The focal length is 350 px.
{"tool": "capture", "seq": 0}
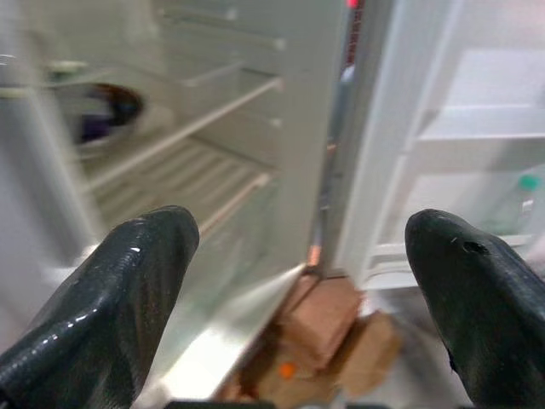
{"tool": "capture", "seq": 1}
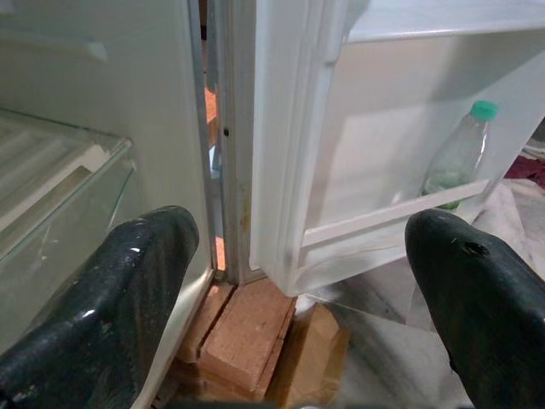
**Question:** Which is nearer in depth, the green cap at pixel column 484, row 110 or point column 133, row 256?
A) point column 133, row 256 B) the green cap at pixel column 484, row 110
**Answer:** A

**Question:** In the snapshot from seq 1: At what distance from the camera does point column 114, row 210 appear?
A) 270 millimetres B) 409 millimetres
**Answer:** B

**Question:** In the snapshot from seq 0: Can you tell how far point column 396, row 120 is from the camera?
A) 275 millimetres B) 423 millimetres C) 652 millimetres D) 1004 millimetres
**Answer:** B

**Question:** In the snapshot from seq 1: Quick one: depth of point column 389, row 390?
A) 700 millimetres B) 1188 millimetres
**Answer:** A

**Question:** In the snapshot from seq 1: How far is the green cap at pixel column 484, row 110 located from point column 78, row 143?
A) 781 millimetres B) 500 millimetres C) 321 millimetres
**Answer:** B

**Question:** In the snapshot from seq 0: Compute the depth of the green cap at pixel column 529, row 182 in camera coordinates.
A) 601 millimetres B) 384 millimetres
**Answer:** A

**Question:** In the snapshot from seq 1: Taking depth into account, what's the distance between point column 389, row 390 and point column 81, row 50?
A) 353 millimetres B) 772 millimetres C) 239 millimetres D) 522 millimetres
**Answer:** B

